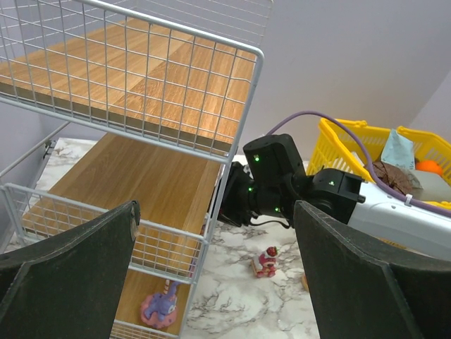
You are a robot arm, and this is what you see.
fingertips to the purple toy @ (158,307) along approach axis: 3.8 cm.
fingertip-to-purple toy @ (158,307) lateral offset: 10.5 cm to the left.
depth of the wooden board @ (55,70): 21.8 cm.
